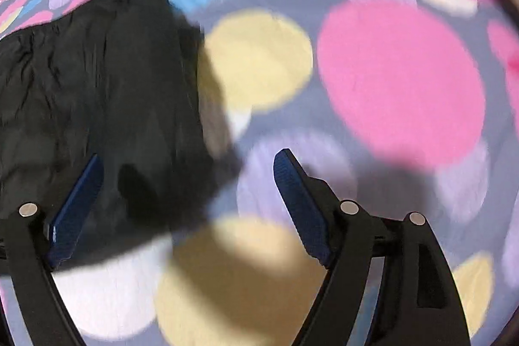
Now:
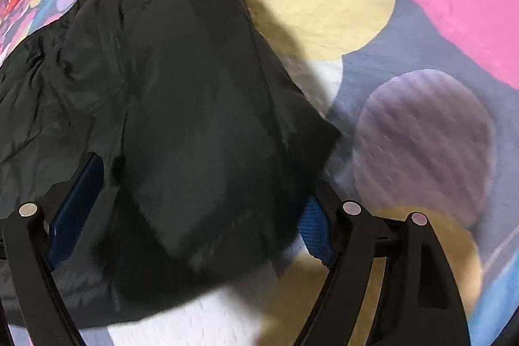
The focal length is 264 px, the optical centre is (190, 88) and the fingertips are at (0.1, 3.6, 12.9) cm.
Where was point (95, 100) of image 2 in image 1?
[73, 104]
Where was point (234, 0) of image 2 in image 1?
[176, 59]
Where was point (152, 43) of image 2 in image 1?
[122, 74]
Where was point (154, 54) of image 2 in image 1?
[120, 81]
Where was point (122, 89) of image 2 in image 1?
[94, 101]
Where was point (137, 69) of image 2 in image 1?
[108, 90]
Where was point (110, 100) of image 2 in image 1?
[84, 107]
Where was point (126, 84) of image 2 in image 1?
[99, 98]
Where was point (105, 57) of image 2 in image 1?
[87, 73]
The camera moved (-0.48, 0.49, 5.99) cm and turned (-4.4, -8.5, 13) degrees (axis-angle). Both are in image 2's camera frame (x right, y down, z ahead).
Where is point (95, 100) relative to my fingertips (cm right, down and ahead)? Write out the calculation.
Same point in image 1: (73, 104)
Lens distortion: too large to triangulate
Depth by eye ≈ 16.2 cm
Right of the camera ≈ -6.1 cm
Down from the camera ≈ 0.8 cm
Offset = (right, down, depth) - fingertips = (-6.1, 0.8, 16.2) - (0.1, 3.6, 12.9) = (-6.2, -2.8, 3.3) cm
Between the fingers? no
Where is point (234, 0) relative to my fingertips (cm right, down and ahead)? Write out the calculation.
Same point in image 1: (176, 59)
Lens distortion: too large to triangulate
Depth by eye ≈ 13.7 cm
Right of the camera ≈ 2.4 cm
Down from the camera ≈ -4.8 cm
Offset = (right, down, depth) - fingertips = (2.4, -4.8, 13.7) - (0.1, 3.6, 12.9) = (2.3, -8.4, 0.8) cm
Between the fingers? no
